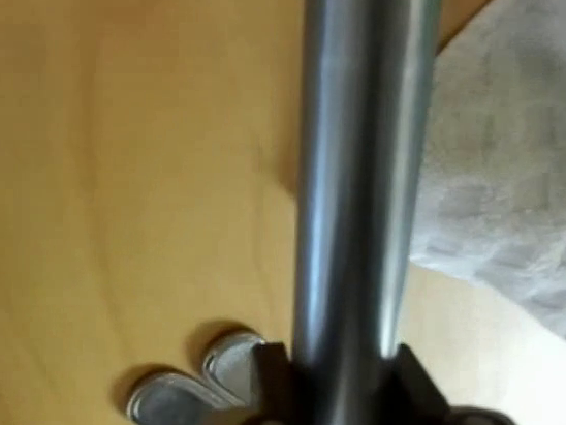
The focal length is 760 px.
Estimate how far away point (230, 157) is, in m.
0.21
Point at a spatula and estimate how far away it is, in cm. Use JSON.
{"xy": [364, 184], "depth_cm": 12.3}
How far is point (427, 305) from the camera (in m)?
0.26
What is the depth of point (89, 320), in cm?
22.1
